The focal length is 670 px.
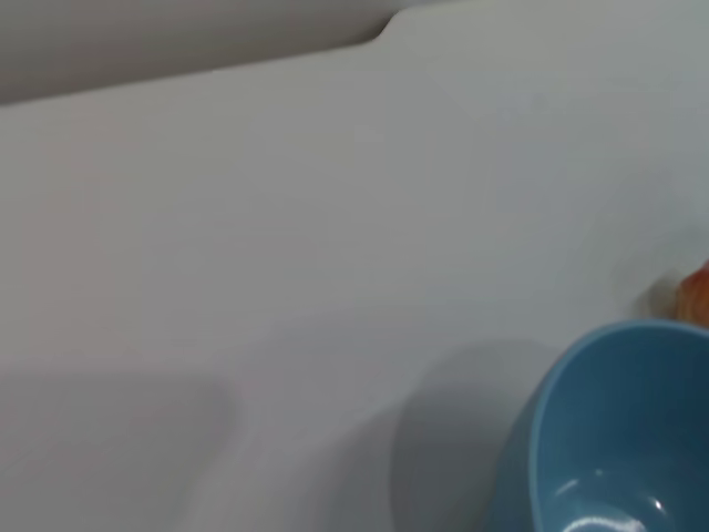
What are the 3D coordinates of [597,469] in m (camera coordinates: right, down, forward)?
(0.091, 0.073, 0.248)

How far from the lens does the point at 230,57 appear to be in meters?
0.38

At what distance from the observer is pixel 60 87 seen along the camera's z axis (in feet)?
1.08

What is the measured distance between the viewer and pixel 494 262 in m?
0.33

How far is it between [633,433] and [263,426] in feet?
0.43

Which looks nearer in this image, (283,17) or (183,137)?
(183,137)

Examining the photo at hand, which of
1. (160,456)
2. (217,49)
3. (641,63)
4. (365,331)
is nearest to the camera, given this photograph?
(160,456)

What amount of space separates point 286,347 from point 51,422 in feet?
0.29

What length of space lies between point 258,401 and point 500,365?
0.11 meters

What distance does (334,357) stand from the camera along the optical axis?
0.893 feet

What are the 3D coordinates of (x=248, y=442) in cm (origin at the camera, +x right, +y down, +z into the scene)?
(-3.5, 6.2, 24.2)

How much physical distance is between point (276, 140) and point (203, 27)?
79 mm

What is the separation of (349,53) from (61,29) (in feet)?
0.50

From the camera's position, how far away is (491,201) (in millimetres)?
356

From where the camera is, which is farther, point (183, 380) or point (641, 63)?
point (641, 63)

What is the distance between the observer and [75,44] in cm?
31.8

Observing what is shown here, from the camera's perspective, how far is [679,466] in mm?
240

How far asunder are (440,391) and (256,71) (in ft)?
0.63

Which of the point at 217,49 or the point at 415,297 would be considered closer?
the point at 415,297

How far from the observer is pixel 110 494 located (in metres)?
0.22

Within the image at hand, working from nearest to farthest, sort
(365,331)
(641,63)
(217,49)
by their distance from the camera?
(365,331) < (217,49) < (641,63)

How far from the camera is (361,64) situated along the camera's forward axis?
38.5 centimetres

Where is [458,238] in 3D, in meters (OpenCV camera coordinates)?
(0.055, -0.015, 0.332)
